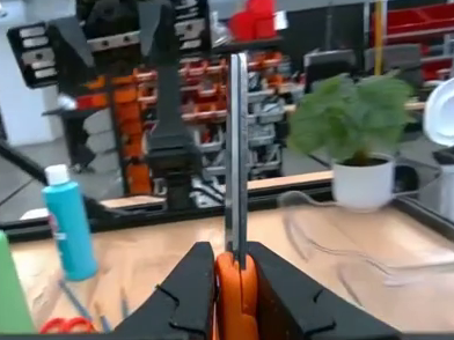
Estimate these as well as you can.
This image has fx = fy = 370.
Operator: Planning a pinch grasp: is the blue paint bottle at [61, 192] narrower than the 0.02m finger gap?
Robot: No
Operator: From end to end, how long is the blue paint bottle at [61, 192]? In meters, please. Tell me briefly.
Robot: I'd put the blue paint bottle at [61, 192] at 0.166m.
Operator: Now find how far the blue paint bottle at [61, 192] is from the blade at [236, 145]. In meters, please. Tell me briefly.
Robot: Around 0.438m.
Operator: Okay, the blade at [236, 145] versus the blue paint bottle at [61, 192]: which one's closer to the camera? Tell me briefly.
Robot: Pretty sure it's the blade.
